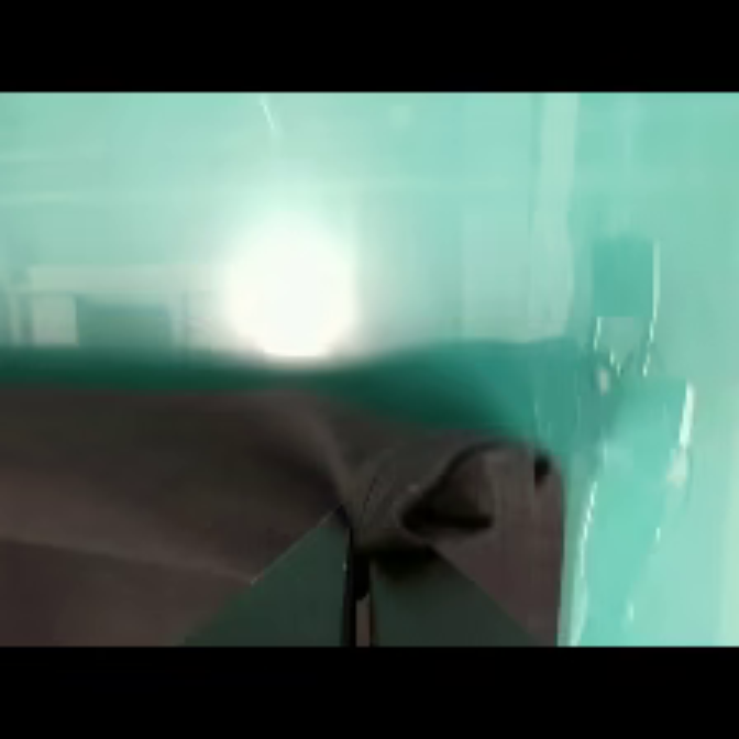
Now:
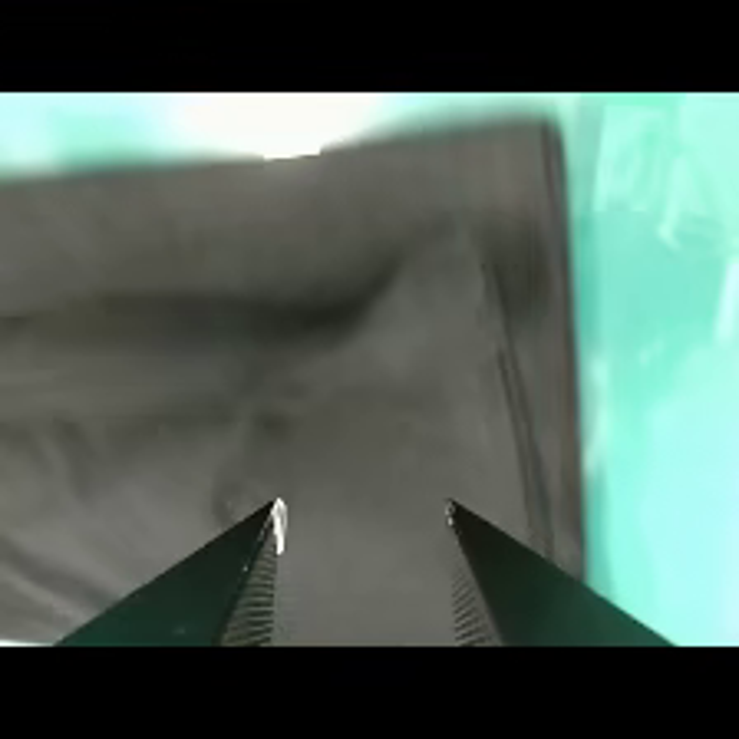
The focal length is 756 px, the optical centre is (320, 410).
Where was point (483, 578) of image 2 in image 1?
on the gripper
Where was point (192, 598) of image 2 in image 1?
on the gripper
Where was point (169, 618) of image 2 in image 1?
on the gripper
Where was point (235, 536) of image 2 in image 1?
on the gripper
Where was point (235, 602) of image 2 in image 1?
on the gripper
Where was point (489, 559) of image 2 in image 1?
on the gripper
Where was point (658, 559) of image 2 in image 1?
out of view
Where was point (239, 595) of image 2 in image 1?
on the gripper
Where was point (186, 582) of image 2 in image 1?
on the gripper
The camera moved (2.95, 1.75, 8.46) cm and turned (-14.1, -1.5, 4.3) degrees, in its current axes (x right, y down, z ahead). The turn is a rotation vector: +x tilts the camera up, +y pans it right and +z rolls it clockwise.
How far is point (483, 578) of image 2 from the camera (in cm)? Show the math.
Same point in image 1: it moves with the camera, so can't triangulate
Depth ≈ 14.3 cm
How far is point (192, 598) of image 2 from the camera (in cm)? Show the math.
Same point in image 1: it moves with the camera, so can't triangulate
Depth ≈ 11.6 cm
